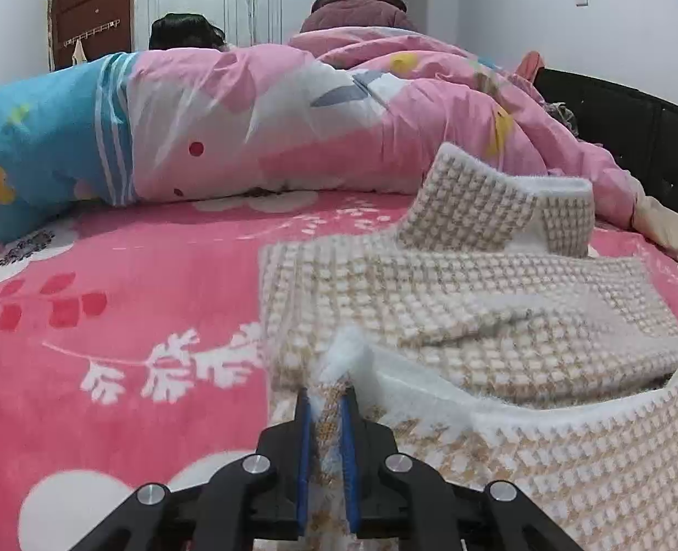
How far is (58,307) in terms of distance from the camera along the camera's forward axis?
0.863 feet

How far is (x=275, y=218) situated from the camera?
44.9cm

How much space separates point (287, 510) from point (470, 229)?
318mm

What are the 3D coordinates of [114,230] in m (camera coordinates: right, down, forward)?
(-0.335, -0.077, 0.427)

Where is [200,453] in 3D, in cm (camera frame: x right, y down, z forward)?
(-7.6, 9.8, 15.7)

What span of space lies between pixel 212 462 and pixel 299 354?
7.9 centimetres

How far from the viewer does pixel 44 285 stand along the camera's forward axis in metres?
0.295

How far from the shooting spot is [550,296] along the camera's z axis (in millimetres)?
230

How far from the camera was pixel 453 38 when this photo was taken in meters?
2.135

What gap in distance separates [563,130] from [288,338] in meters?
0.654

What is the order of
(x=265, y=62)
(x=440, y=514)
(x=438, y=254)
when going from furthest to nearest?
(x=265, y=62) → (x=438, y=254) → (x=440, y=514)

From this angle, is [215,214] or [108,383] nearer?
[108,383]

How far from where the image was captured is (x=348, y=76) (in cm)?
45.7

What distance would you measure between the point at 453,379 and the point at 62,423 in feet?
0.839

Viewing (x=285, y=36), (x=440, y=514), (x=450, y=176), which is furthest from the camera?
(x=285, y=36)

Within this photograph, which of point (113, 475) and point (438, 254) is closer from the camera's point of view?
point (113, 475)

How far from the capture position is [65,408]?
0.166 meters

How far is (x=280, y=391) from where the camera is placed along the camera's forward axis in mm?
178

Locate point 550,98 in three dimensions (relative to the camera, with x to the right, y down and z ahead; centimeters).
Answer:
(97.4, -84.5, 118.1)

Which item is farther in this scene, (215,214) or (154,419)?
(215,214)

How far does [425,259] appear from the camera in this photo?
10.69 inches

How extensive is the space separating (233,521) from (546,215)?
377mm

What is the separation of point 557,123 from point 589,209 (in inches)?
13.20
